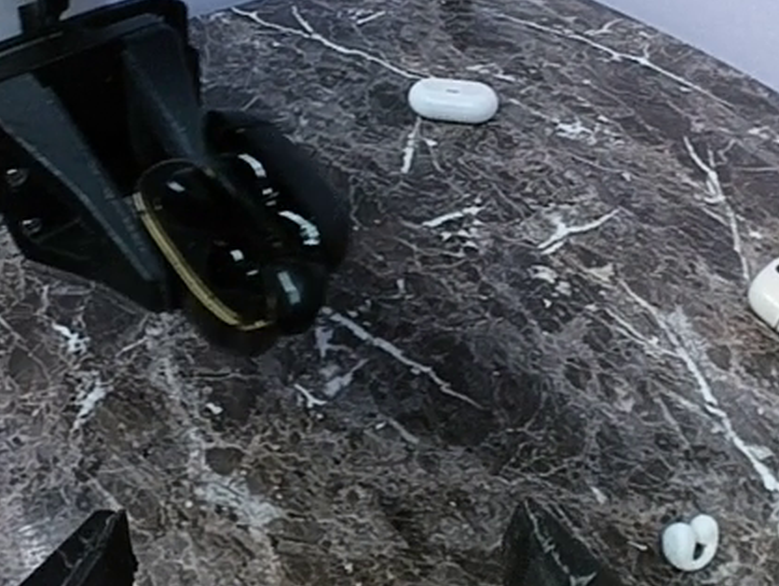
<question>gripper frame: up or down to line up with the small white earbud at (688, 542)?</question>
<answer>down</answer>
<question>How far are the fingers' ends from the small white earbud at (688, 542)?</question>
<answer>about 204 millimetres</answer>
